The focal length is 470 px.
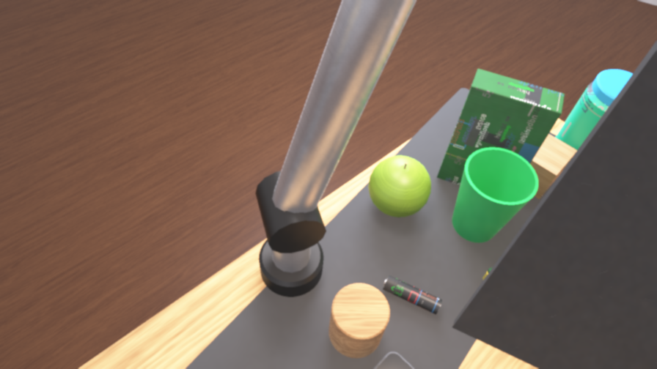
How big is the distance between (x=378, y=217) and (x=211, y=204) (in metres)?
0.969

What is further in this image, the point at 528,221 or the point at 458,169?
the point at 458,169

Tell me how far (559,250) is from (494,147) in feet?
0.958

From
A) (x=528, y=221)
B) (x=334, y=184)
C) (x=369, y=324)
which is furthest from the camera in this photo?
(x=334, y=184)

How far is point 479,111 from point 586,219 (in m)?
0.291

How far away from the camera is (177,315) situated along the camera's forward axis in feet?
1.677

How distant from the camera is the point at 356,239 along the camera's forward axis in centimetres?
58.0

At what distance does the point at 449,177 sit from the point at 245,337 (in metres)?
0.336

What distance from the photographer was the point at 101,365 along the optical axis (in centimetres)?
47.6

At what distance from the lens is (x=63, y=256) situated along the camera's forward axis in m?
1.335

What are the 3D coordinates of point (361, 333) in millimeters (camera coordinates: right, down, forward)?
(32, 143, 446)

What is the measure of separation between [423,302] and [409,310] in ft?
0.069

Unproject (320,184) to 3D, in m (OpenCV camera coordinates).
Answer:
(-0.007, 0.000, 0.397)

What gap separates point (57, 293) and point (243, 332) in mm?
1010

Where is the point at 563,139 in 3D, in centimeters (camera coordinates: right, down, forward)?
(32.0, -6.1, 63.6)

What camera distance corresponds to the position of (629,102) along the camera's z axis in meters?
0.205

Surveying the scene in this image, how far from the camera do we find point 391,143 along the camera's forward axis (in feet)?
5.455

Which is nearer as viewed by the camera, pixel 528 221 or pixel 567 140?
pixel 528 221

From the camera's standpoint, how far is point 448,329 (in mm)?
517

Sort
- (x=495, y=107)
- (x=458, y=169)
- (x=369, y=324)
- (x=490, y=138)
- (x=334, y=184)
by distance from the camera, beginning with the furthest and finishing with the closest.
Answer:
(x=334, y=184)
(x=458, y=169)
(x=490, y=138)
(x=495, y=107)
(x=369, y=324)

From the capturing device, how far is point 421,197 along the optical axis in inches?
22.04

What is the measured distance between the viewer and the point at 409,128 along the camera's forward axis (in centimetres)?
171.3

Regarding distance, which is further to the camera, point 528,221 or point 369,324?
point 369,324
